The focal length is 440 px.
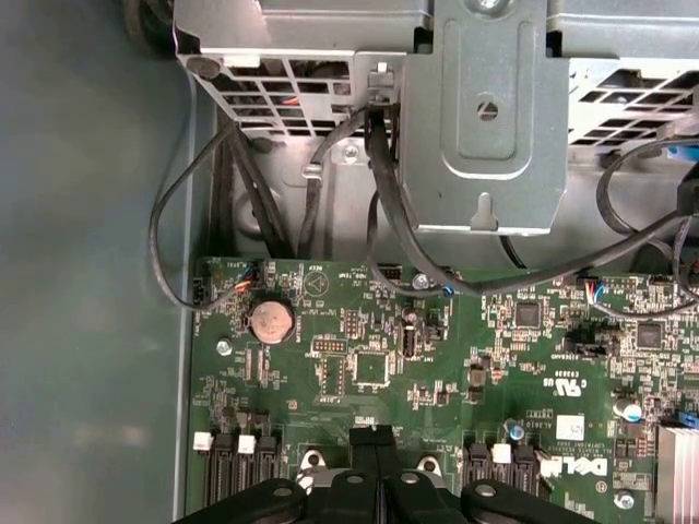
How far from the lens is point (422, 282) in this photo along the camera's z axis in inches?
8.23

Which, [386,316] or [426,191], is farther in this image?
[386,316]

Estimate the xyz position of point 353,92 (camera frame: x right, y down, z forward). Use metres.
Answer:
(0.002, -0.065, 0.162)

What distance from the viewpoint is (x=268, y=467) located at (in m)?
0.205

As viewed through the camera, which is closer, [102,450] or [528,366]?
[102,450]

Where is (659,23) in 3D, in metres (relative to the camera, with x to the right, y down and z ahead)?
(0.093, -0.073, 0.128)

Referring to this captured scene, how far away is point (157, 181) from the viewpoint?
0.583 ft

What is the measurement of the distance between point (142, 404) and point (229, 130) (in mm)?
125

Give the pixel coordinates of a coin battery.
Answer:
[270,319]

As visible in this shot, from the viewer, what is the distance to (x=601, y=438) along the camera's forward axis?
205mm

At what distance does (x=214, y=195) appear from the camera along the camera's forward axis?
0.226m

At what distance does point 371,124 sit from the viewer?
0.499 ft

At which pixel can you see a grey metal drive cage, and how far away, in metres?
(481, 109), 0.128 metres

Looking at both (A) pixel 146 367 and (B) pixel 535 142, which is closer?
(B) pixel 535 142

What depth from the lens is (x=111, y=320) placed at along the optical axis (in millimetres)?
150

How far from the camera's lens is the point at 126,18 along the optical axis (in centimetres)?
14.1

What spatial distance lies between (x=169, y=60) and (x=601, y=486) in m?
0.274

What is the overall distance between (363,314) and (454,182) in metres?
0.098

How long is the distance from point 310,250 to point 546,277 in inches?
4.53
